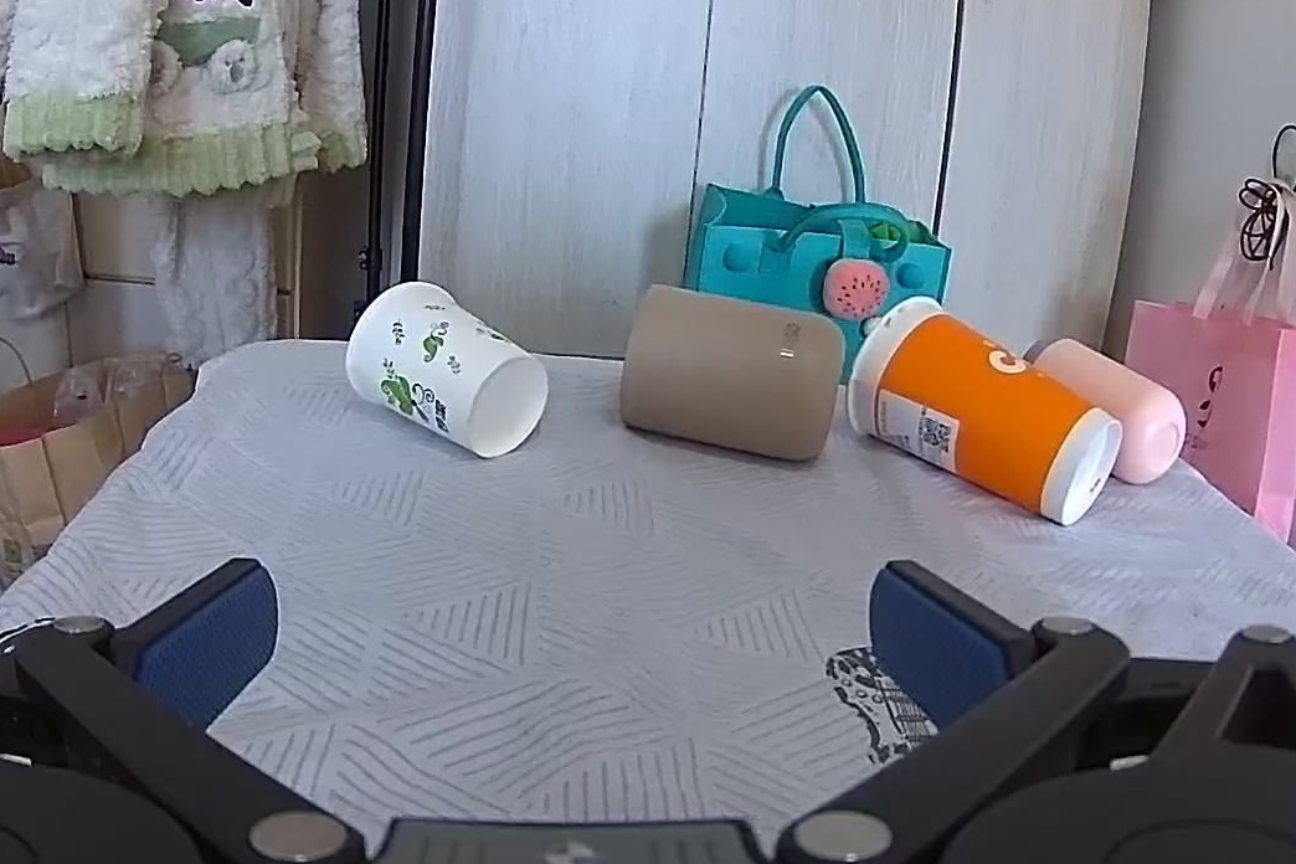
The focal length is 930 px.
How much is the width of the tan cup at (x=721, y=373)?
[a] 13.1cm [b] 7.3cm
[b] 7.3cm
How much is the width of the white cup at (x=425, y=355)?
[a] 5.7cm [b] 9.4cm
[a] 5.7cm
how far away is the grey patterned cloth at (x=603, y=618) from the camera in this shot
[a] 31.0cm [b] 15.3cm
[a] 31.0cm
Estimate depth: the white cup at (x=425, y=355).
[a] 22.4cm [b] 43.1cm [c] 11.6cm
[b] 43.1cm
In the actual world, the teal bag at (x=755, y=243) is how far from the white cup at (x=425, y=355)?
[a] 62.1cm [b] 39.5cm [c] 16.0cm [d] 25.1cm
[a] 62.1cm
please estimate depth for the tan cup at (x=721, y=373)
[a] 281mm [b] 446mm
[b] 446mm
